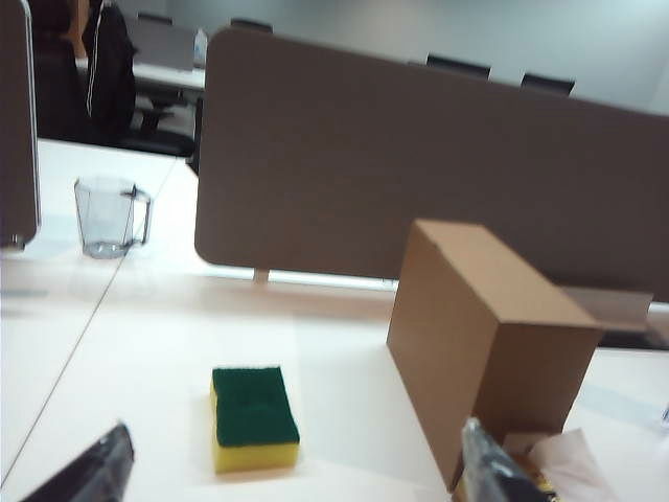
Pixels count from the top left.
In camera coordinates, the box seen at <491, 344> has a depth of 369 millimeters.
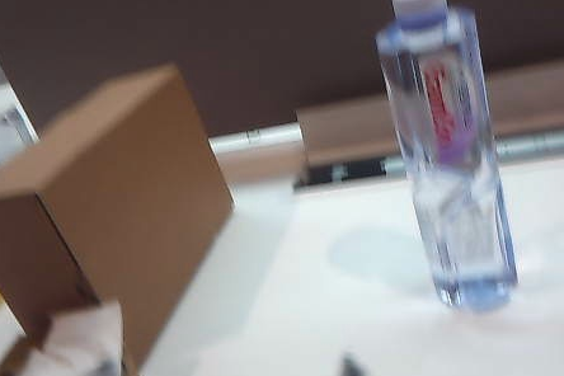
In camera coordinates, the box has a depth of 464 millimeters.
